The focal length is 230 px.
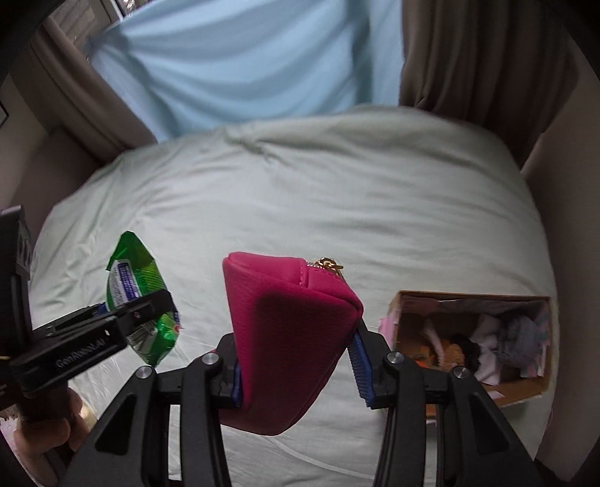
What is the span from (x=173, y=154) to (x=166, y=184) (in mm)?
148

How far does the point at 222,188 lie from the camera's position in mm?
550

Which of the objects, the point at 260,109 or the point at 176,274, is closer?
the point at 176,274

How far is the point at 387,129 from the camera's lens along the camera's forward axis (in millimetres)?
486

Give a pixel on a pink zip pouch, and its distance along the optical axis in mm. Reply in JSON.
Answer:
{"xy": [288, 337], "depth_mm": 78}

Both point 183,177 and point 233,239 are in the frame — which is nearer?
point 233,239

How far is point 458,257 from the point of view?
0.371 m

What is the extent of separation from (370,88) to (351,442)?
1035 mm

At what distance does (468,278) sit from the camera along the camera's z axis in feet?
1.148

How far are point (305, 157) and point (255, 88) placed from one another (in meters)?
0.498

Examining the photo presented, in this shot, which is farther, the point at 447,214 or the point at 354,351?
the point at 447,214

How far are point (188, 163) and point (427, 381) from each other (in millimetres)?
773

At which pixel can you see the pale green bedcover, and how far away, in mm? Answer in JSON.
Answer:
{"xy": [337, 209], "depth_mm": 461}

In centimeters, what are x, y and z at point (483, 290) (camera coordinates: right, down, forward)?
(34.6, 7.0, 33.2)

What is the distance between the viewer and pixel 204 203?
0.541 metres

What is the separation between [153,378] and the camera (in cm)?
6.1

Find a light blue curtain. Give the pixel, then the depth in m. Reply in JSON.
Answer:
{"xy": [244, 67], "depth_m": 0.637}

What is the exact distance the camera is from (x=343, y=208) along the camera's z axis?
1.506 ft

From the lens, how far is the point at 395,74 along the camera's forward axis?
1.733 ft

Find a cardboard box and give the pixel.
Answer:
(525, 392)

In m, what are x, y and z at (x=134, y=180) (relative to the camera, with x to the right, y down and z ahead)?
(-0.633, -0.279, 0.680)
